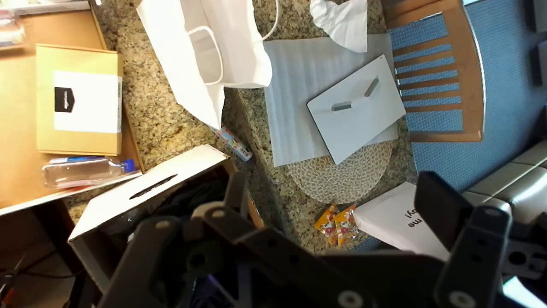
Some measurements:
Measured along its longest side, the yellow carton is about 0.236 metres.
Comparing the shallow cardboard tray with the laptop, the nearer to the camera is the shallow cardboard tray.
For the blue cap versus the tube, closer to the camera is the blue cap.
